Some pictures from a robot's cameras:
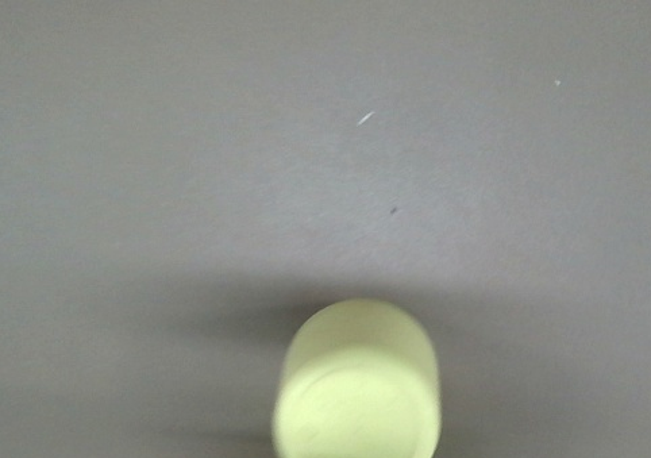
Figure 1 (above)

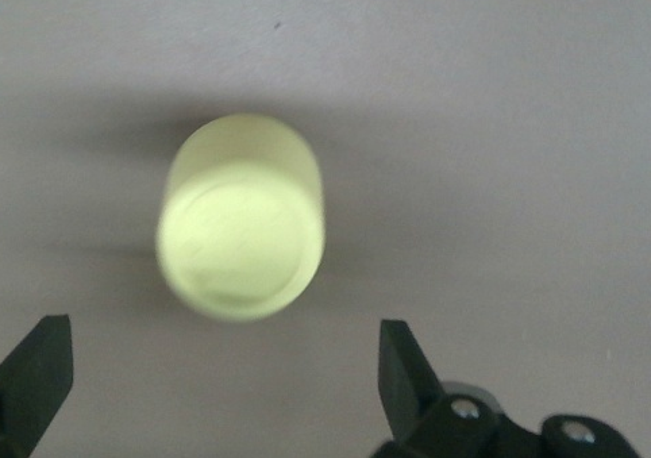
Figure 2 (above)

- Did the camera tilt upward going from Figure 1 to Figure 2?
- No.
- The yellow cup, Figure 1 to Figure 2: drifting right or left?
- Left.
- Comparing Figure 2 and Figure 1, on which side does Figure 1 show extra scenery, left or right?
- Left.
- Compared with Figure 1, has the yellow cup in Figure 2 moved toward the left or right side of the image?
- Left.
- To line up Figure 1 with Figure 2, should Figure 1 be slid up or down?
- Up.
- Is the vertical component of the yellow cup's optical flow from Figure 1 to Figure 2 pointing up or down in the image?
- Up.
